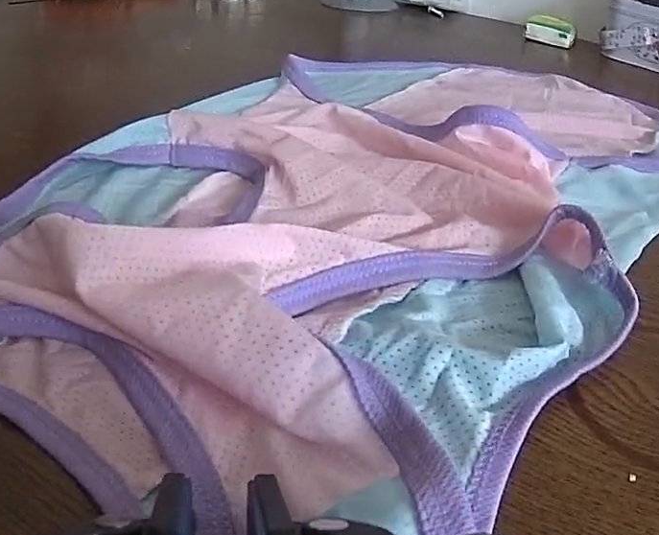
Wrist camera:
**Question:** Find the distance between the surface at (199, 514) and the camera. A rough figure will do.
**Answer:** Looks like 0.15 metres.

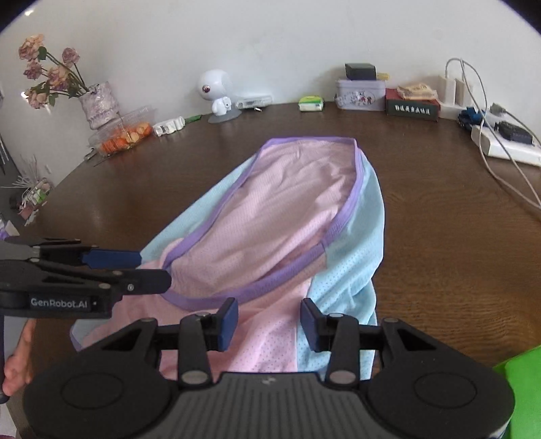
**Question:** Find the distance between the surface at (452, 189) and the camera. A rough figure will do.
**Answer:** Looks like 0.22 metres.

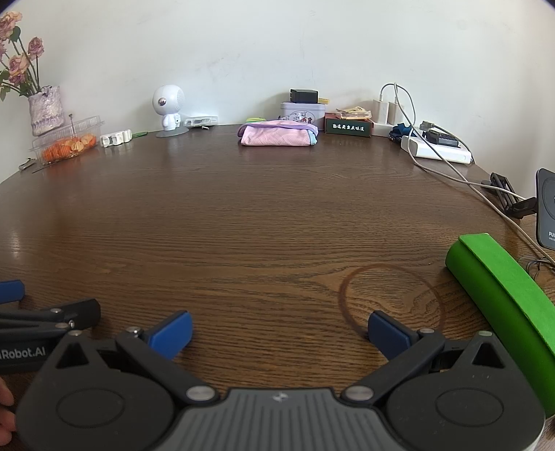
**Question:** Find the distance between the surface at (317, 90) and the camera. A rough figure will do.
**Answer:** Looks like 0.61 metres.

